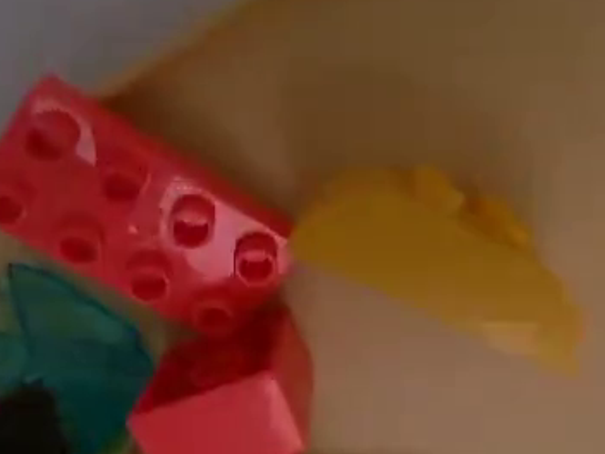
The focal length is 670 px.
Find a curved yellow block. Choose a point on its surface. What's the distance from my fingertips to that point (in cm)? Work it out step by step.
Where the fingertips would meet: at (391, 417), depth: about 9.5 cm
Curved yellow block: at (433, 257), depth: about 13.5 cm
Ahead = object depth - fingertip depth = 13.5 - 9.5 = 4.0 cm
Right of the fingertips: about 0.9 cm
Down from the fingertips: about -1.8 cm
Distance = sqrt(ahead^2 + right^2 + down^2) = sqrt(4.0^2 + 0.9^2 + (-1.8)^2) = 4.5 cm
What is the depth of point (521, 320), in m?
0.138
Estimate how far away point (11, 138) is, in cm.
13.3
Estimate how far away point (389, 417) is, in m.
0.172
